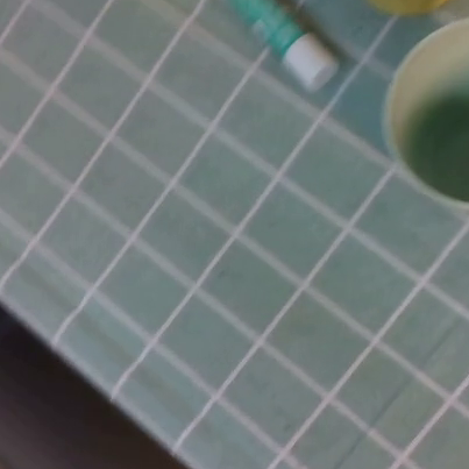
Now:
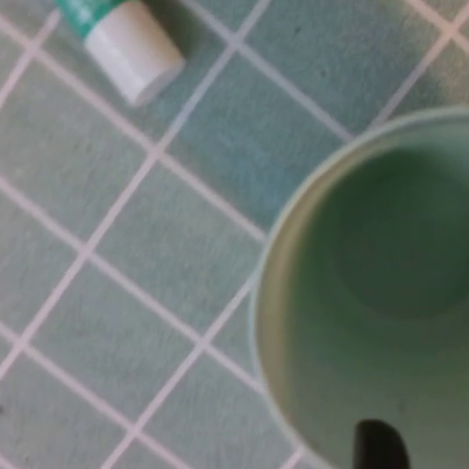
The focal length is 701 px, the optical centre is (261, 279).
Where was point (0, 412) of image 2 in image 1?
[222, 274]
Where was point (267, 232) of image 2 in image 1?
[385, 157]
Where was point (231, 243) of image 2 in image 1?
[363, 165]
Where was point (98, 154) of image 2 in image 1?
[287, 120]
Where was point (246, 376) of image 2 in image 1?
[373, 247]
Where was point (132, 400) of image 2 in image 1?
[303, 266]
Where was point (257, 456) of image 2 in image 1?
[381, 300]
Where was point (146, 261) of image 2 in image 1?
[312, 179]
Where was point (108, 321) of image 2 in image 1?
[289, 217]
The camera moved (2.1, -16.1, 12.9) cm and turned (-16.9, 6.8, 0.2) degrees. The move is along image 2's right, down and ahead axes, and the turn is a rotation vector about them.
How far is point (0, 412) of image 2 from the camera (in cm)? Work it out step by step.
Same point in image 1: (222, 274)
Lens distortion: small
Without the rotation = (222, 274) rotated by (16.9, -6.8, -0.2) degrees = (133, 59)
Disparity in y = 59 - 412 = -353 px
Pixels from centre = 59 - 279 = -220 px
Depth = (focal length * move down - pixels from centre * move ahead) / disparity = (701 * (-16.1) - (-220) * 12.9) / (-353) = (-11286.1 - (-2838)) / (-353) = -8448.1 / (-353) = 23.9 cm
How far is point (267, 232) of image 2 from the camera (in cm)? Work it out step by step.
Same point in image 1: (385, 157)
Lens distortion: small
Without the rotation = (385, 157) rotated by (16.9, -6.8, -0.2) degrees = (307, -72)
Disparity in y = -72 - 232 = -304 px
Pixels from centre = -72 - 279 = -351 px
Depth = (focal length * move down - pixels from centre * move ahead) / disparity = (701 * (-16.1) - (-351) * 12.9) / (-304) = (-11286.1 - (-4527.9)) / (-304) = -6758.2 / (-304) = 22.2 cm
